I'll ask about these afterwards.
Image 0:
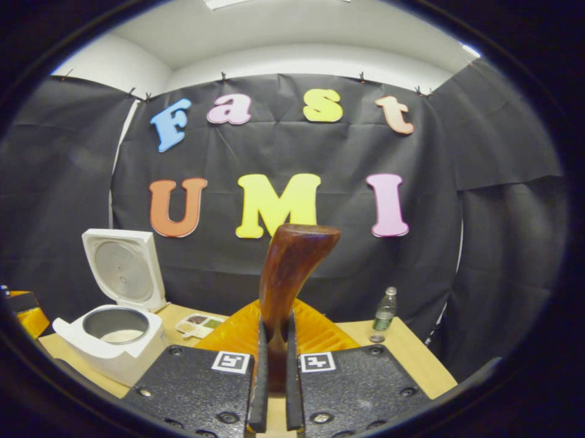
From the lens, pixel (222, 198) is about 0.786 m away.
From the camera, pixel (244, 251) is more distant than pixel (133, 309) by 0.444 m.
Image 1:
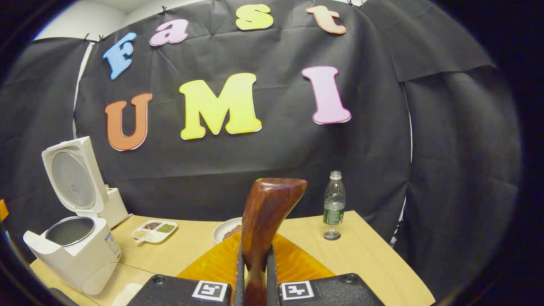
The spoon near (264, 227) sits 0.086 m from the camera.
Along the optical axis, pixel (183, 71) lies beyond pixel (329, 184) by 0.213 m.
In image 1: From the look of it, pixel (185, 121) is 0.697 m from the camera.
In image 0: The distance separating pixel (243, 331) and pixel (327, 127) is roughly 0.888 m.
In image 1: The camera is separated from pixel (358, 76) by 0.677 m.
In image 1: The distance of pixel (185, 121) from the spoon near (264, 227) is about 0.735 m.
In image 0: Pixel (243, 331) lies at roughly 0.088 m from the camera.
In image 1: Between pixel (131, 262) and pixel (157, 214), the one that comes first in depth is pixel (131, 262).
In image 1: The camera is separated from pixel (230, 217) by 0.727 m.
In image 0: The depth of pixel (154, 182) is 0.754 m.
